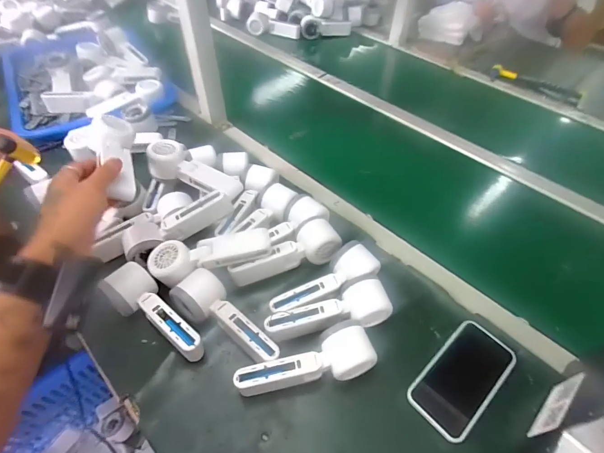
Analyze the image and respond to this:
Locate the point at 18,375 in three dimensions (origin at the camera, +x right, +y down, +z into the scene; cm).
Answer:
(-24.7, 13.0, 31.2)

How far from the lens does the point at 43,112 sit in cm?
74.5

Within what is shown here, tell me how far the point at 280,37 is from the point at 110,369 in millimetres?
1025

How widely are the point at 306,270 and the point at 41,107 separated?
67.2 cm

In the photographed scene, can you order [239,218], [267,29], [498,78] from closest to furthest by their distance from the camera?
1. [239,218]
2. [498,78]
3. [267,29]

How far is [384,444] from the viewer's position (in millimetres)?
379

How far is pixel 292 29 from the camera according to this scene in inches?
42.87

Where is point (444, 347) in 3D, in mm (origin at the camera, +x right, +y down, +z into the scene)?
(187, 159, 450)

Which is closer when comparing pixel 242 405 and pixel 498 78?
pixel 242 405

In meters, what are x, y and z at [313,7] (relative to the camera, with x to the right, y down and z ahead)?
(0.038, -0.703, 1.119)

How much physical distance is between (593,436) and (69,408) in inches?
38.24

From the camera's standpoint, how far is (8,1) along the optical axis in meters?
1.03

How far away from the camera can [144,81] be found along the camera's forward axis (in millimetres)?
771

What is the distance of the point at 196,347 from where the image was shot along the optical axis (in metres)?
0.42

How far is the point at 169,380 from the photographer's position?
0.43 metres

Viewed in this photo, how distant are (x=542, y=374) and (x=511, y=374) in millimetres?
40

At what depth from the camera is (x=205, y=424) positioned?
0.40 metres

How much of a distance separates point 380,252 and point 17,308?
44.1 centimetres

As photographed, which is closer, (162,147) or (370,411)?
(370,411)

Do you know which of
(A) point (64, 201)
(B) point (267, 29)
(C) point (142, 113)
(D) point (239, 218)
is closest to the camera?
(A) point (64, 201)

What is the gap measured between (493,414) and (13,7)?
1.49m

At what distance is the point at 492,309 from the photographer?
48.0 cm

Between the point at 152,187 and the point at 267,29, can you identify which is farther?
the point at 267,29
